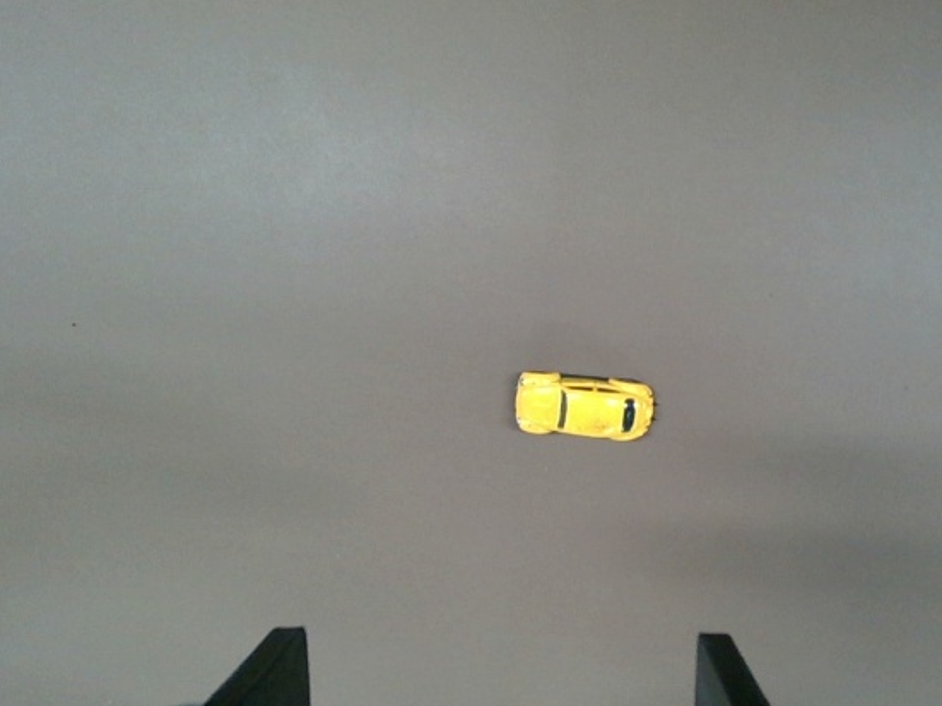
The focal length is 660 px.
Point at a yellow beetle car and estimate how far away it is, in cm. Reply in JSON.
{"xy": [571, 404], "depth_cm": 49.4}
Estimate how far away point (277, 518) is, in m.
0.56
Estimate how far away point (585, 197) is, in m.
0.50
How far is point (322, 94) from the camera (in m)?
0.49
